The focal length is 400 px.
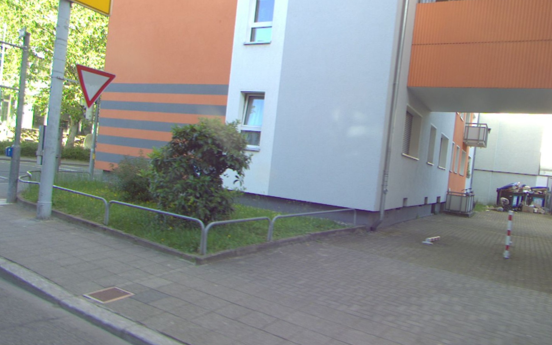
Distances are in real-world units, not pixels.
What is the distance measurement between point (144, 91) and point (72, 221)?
6.79 m

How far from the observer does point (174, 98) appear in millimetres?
12651

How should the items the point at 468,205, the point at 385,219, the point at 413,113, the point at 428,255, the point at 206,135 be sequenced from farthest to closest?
the point at 468,205 → the point at 413,113 → the point at 385,219 → the point at 428,255 → the point at 206,135

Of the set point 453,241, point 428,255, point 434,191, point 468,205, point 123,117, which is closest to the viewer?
point 428,255

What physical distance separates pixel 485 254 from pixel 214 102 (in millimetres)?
7956

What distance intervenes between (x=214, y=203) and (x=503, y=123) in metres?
27.6

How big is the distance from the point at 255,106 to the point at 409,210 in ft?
19.7

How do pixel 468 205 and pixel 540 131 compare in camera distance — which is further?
pixel 540 131

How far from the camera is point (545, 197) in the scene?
25602 millimetres

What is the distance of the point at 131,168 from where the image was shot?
9082mm

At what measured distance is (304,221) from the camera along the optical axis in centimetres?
847

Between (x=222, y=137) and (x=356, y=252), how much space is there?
2.97 meters

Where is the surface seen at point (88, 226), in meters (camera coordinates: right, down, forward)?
(-3.14, 0.87, 7.12)

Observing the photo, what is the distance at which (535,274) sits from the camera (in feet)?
21.4

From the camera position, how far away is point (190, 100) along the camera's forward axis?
1232 centimetres

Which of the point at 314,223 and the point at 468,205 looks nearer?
the point at 314,223

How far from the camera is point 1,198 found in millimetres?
9987

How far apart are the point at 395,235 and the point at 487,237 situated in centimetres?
332

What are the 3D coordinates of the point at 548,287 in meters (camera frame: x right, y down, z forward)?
(4.05, 1.64, 5.66)

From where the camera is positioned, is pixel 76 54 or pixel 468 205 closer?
pixel 468 205

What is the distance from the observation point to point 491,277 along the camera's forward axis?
19.5 feet

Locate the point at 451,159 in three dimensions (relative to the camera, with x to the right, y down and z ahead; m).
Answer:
(8.50, -0.64, 18.99)

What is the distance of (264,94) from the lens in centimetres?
1117
